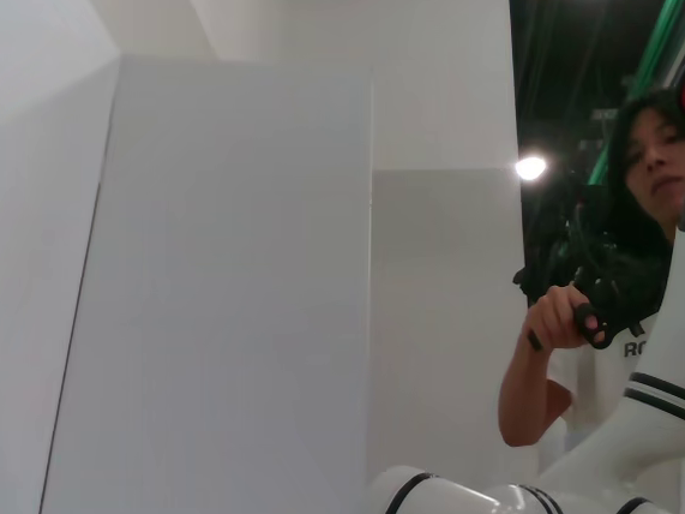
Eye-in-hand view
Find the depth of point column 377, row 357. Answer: 1863 mm.
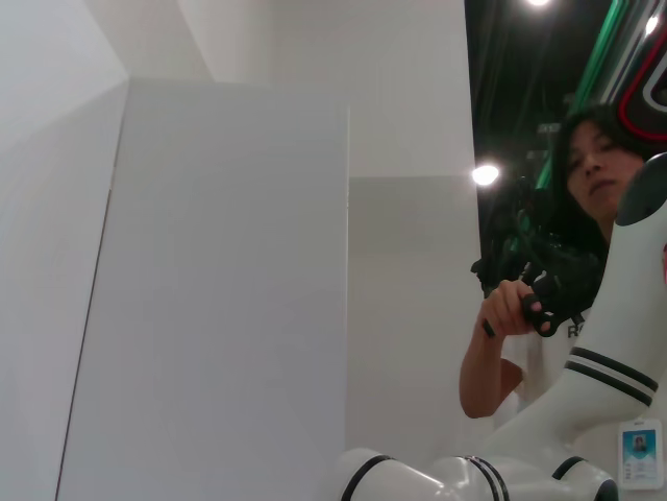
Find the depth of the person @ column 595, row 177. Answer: 1175 mm.
